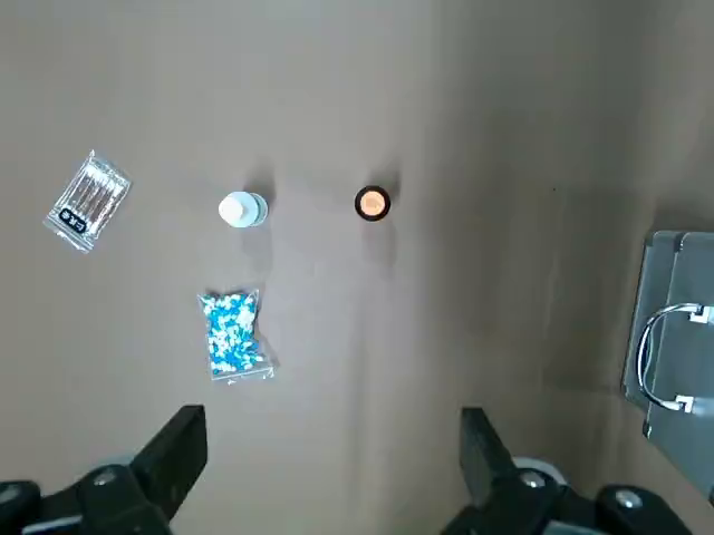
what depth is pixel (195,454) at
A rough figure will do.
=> That's 0.13 metres.
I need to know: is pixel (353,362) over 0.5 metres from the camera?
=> yes
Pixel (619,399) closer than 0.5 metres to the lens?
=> no
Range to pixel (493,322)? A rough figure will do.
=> Around 0.63 metres.
